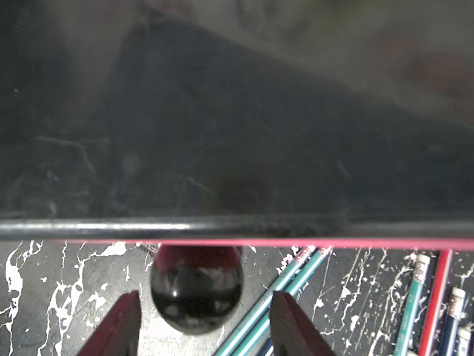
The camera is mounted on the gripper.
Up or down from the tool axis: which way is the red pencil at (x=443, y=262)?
Move the gripper down.
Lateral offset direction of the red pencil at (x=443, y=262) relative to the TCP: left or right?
That's right.
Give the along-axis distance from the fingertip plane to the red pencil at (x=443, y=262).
That'd be 9.4 cm.
